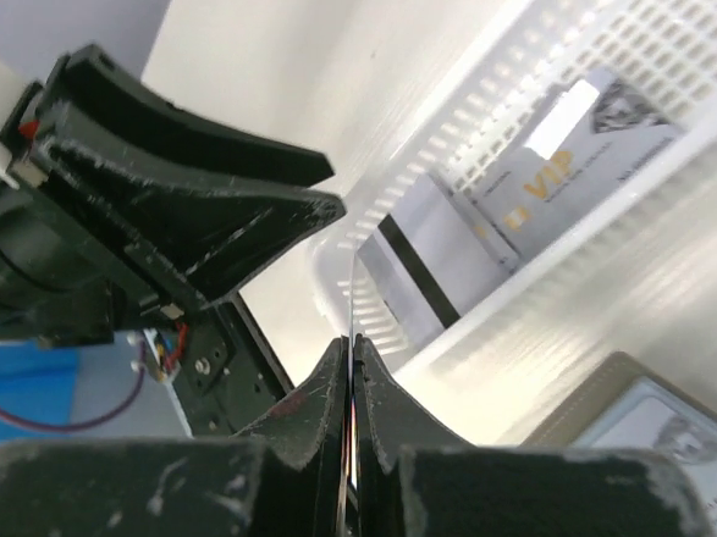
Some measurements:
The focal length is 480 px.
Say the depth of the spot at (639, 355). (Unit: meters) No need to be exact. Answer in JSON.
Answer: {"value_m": 0.21}
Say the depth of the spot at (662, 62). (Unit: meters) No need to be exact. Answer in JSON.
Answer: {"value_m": 0.21}
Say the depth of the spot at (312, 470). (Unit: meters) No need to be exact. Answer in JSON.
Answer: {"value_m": 0.04}
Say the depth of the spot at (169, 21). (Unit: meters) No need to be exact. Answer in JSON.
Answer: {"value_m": 0.51}
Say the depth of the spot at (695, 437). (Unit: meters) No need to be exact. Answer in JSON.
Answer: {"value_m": 0.18}
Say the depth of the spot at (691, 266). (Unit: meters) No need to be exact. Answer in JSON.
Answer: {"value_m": 0.20}
